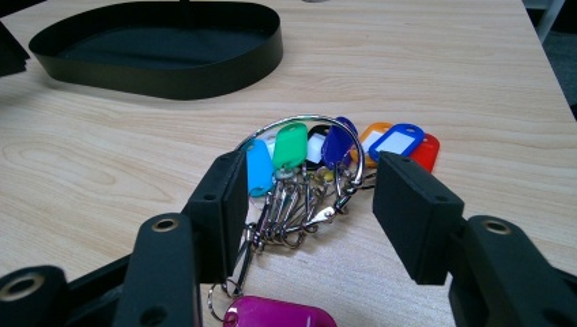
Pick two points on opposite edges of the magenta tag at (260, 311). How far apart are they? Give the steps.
Real size ≈ 4.1 cm
Endpoints: (226, 311), (325, 311)
Size in pixels = 325 - 226 = 99 px
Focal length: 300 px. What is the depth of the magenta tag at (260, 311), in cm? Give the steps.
Depth = focal length * real size / size in pixels = 300 * 4.1 / 99 = 12.4 cm
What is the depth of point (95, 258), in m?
0.156
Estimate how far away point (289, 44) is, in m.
0.322
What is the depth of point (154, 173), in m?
0.198
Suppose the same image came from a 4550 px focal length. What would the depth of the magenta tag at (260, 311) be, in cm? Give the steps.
Depth = focal length * real size / size in pixels = 4550 * 4.1 / 99 = 188.4 cm
